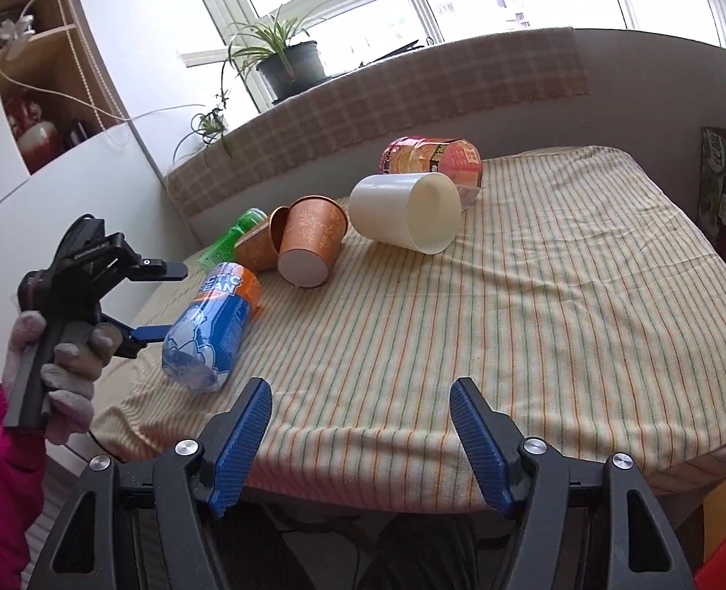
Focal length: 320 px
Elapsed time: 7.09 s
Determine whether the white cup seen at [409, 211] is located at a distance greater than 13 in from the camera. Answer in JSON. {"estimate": false}
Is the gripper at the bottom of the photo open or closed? It is open.
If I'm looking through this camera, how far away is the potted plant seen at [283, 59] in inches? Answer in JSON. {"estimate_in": 20.8}
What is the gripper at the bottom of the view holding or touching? It isn't holding anything.
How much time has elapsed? 7.09 s
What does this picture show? A table with a striped cloth holds paper cups, a white cup, a tub and bottles near a window, with a two-jawed gripper in front and another hand-held gripper at the left.
